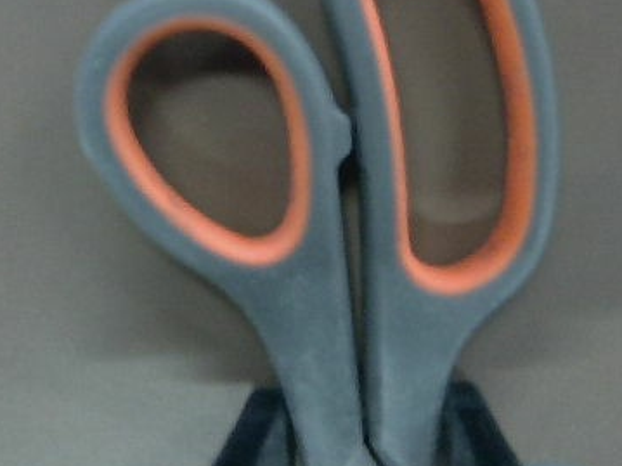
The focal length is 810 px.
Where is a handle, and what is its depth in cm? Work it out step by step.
Position in the image: (427, 307)
Endpoints: (363, 191), (554, 171)
Apparent size = sqrt((554 - 363)^2 + (191 - 171)^2) = 192 px
Physical size ≈ 3.5 cm
Distance = focal length * physical size / apparent size = 810 * 3.5 / 192 = 14.8 cm
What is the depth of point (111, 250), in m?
0.145
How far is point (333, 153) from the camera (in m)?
0.135
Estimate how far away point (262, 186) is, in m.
0.144
